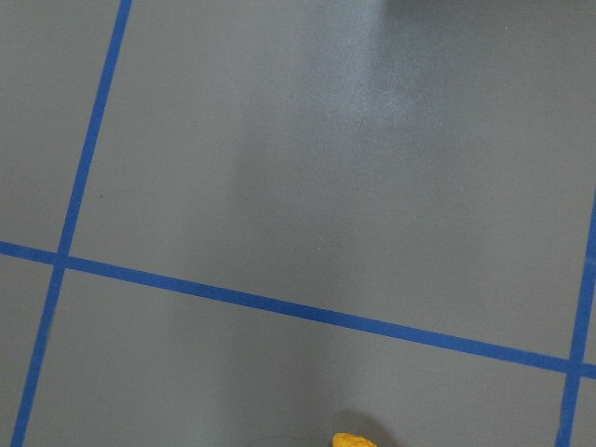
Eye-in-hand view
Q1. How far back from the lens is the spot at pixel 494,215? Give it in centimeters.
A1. 32.3 centimeters.

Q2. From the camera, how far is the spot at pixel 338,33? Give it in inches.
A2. 13.5 inches.

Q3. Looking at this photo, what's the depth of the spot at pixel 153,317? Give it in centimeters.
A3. 33.5 centimeters.

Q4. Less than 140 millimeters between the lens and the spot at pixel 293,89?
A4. Nope.

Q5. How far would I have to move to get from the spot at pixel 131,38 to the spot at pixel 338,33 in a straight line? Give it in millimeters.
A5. 171 millimeters.

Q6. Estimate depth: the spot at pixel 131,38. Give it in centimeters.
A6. 35.6 centimeters.

